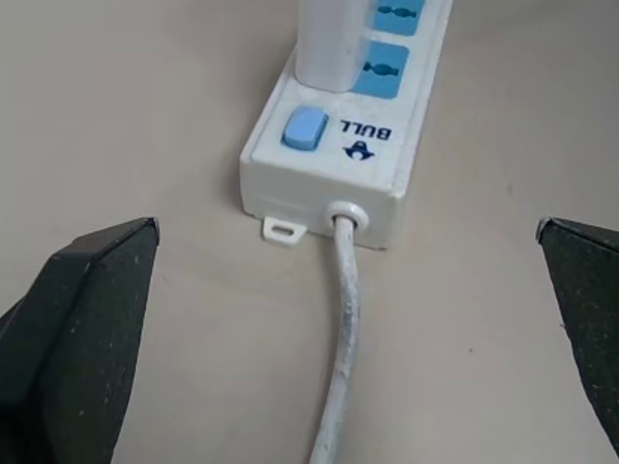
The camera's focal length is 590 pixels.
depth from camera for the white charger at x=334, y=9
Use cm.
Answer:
18.9
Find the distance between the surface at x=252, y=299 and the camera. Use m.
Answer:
0.202
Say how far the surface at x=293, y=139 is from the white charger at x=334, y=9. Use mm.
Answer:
45
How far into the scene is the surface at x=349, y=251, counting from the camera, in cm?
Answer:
20.3
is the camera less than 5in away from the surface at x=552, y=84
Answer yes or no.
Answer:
No
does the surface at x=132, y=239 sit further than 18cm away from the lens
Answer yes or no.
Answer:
No
